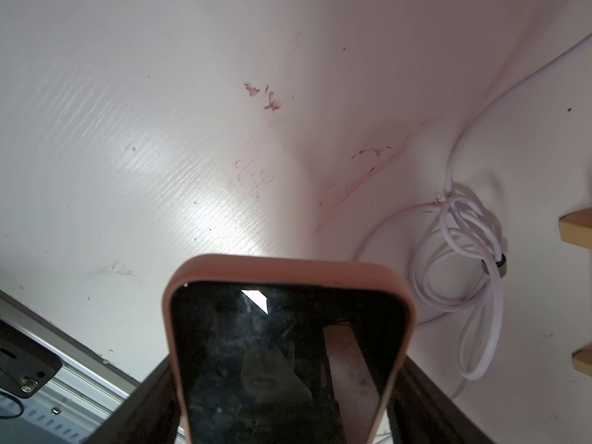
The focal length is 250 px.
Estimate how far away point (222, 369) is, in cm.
9.0
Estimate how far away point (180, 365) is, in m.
0.089
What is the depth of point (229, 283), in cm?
7.5
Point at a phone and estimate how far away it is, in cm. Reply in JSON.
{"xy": [332, 326], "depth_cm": 8.2}
